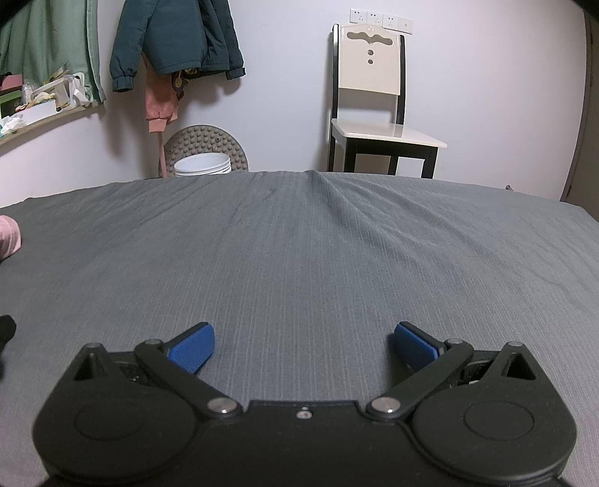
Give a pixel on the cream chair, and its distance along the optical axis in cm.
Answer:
(370,86), 110.8 cm

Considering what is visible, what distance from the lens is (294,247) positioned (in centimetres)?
20.7

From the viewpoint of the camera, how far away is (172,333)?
137 millimetres

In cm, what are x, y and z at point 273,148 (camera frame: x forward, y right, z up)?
(137.2, -17.3, 58.6)

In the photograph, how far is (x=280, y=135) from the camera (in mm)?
1329

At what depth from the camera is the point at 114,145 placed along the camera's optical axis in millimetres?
979

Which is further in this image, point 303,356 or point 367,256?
point 367,256

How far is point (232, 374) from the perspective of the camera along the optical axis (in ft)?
0.40

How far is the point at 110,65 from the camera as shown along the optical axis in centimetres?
59.8

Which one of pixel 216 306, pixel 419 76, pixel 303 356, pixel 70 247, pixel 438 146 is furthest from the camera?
pixel 419 76

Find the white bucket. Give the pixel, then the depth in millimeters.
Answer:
(202, 165), 1057 millimeters

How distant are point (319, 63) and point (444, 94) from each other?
0.69 metres

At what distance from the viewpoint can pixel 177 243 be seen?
0.681 ft

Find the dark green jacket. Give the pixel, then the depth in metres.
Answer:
[179, 41], 0.705 metres

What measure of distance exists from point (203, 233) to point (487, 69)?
70.90 inches

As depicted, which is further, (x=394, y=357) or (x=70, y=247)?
(x=70, y=247)

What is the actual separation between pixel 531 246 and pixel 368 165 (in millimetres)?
1231

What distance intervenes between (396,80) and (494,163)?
88.4cm

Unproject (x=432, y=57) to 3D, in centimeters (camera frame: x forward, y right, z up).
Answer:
(107.4, 66.6, 107.2)

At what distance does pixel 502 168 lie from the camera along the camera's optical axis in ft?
4.76
